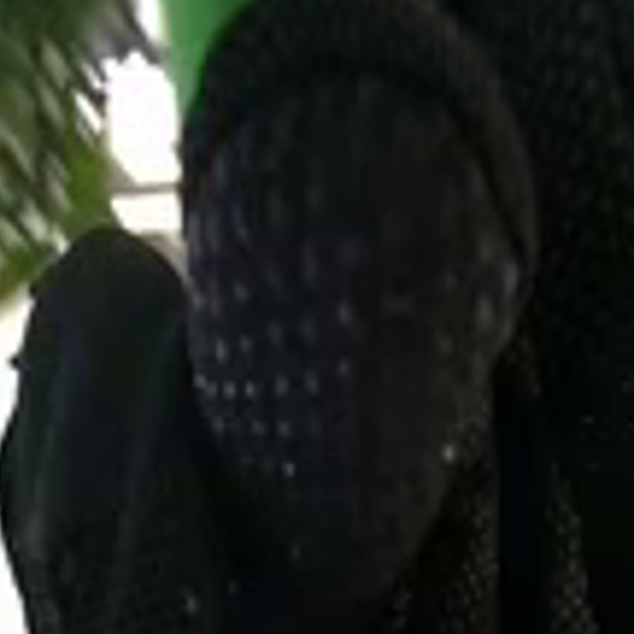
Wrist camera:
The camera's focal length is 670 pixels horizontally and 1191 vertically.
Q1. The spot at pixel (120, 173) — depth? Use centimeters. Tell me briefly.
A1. The depth of the spot at pixel (120, 173) is 284.0 cm.

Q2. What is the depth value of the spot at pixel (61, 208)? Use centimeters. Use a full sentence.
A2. The distance from the camera to the spot at pixel (61, 208) is 286.8 cm.

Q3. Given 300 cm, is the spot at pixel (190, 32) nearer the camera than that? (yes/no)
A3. Yes.

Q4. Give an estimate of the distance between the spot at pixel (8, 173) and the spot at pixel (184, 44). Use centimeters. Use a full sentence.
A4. The spot at pixel (8, 173) and the spot at pixel (184, 44) are 179.3 cm apart.

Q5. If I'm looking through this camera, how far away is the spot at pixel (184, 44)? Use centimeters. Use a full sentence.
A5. The spot at pixel (184, 44) has a depth from the camera of 139.0 cm.

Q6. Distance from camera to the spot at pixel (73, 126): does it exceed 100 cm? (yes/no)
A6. Yes.

